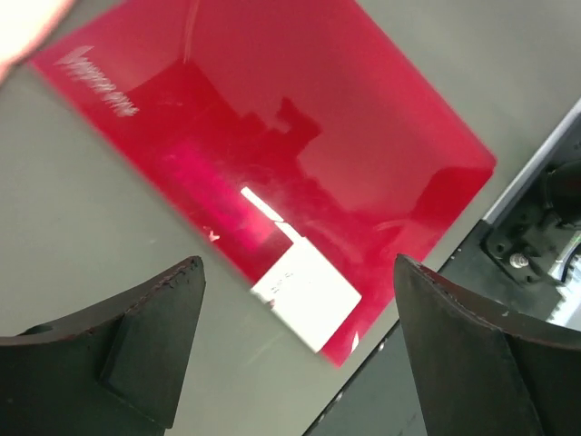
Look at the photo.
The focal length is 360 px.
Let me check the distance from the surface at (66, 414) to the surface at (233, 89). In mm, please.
259

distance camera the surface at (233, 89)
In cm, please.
28.4

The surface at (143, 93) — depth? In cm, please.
26.8

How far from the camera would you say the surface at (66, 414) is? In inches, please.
2.6

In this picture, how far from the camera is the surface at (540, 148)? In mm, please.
346

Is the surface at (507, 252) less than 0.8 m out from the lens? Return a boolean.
true

